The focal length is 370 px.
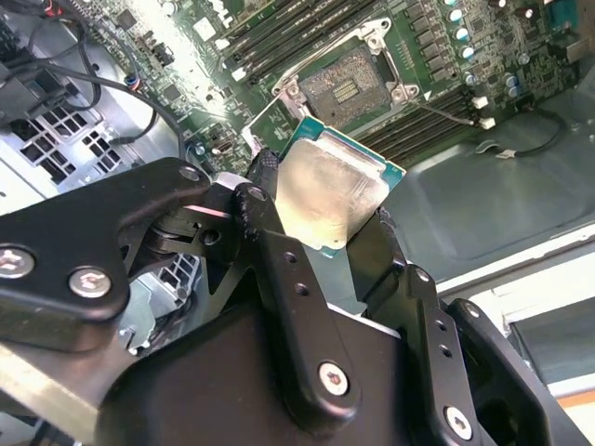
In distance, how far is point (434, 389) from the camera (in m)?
0.07

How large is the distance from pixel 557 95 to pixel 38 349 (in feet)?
1.19

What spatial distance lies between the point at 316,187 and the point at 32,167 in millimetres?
225

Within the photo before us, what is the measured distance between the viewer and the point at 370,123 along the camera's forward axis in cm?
30.9

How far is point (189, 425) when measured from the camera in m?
0.05

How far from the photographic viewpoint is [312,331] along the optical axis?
0.07 meters

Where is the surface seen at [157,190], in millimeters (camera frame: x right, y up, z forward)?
(-34, 8, 91)

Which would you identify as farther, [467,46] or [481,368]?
[467,46]

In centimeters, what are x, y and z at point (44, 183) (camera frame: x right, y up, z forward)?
(-18.0, 2.7, 26.1)

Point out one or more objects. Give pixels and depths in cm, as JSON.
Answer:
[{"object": "cpu", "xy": [331, 200], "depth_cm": 14.4}]

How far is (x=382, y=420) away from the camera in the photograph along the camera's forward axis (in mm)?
67

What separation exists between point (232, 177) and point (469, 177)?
229 millimetres

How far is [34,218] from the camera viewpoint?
66 mm

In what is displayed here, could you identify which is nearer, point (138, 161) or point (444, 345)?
point (444, 345)

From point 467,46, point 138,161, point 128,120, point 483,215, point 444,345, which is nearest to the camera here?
point 444,345

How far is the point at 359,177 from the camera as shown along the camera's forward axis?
137 millimetres

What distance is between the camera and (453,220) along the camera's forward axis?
0.26 m

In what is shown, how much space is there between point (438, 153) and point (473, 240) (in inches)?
4.49
